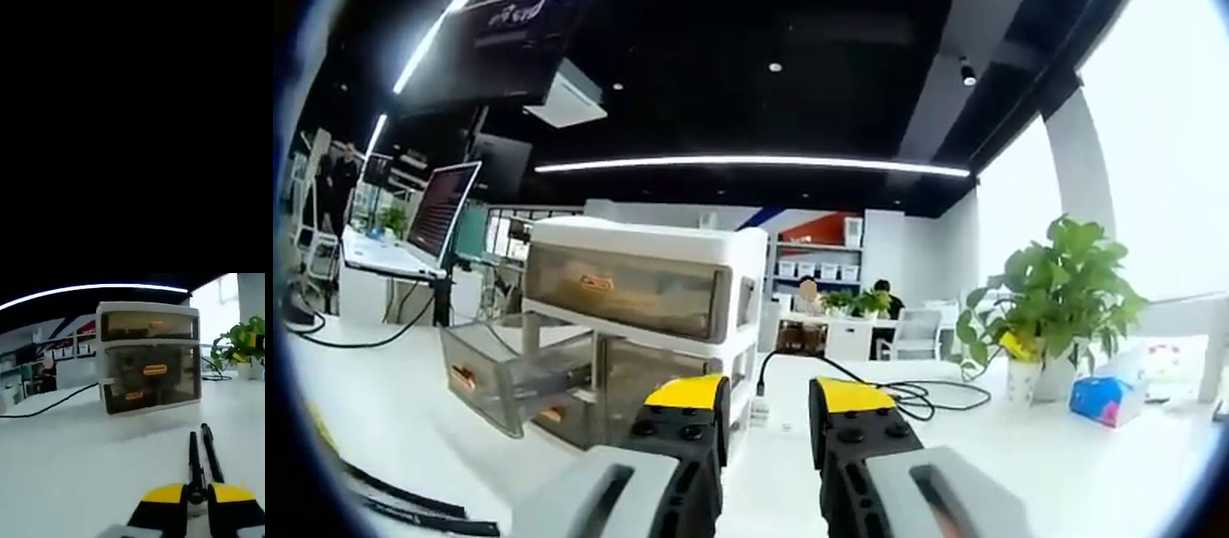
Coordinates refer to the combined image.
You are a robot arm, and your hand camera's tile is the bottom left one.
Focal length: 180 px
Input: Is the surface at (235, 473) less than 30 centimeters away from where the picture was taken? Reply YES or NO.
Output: YES.
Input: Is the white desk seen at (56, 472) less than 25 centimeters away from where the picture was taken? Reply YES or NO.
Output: YES.
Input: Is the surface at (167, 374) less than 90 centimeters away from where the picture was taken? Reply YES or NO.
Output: YES.
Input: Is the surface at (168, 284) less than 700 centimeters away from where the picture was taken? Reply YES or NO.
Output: YES.
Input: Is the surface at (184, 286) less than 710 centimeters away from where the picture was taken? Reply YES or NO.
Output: YES.
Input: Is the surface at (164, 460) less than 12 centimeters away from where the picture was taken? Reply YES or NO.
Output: NO.
